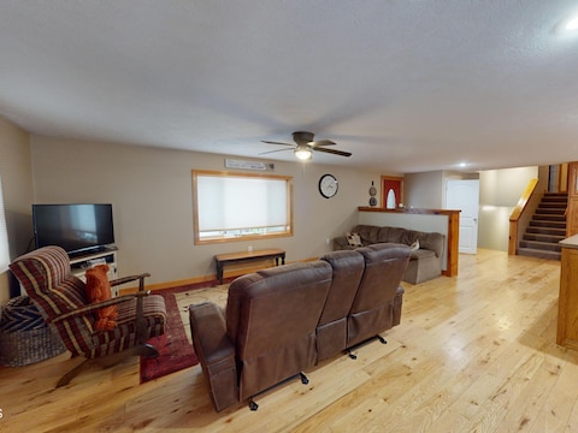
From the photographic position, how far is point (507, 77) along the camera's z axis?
1555mm

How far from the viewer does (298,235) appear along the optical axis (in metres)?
5.77

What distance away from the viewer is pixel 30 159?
12.5ft

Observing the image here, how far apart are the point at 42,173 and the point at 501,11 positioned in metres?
4.91

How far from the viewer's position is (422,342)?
8.10 ft

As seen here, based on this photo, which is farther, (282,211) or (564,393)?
(282,211)

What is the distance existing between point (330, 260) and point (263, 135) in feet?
6.75

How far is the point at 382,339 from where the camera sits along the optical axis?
256cm

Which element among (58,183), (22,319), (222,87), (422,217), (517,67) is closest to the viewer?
(517,67)

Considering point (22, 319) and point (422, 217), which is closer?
point (22, 319)

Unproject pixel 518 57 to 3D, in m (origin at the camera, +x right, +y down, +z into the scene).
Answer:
(1.31, -0.90, 1.33)

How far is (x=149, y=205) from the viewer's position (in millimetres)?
4467

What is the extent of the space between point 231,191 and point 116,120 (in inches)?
91.3

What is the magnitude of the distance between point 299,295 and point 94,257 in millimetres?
2939

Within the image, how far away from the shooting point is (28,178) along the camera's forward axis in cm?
370

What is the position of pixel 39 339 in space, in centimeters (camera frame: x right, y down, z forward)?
(-214, 108, 267)

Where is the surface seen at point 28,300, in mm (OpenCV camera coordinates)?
(-2419, 796, 2910)

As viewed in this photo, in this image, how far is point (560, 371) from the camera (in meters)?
1.88

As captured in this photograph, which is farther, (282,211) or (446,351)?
(282,211)

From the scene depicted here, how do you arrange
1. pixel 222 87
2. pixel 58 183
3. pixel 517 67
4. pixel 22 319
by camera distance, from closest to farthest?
pixel 517 67 → pixel 222 87 → pixel 22 319 → pixel 58 183

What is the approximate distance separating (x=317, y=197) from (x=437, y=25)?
4832 millimetres

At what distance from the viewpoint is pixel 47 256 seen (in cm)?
242

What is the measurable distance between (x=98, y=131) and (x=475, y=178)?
7.47 m
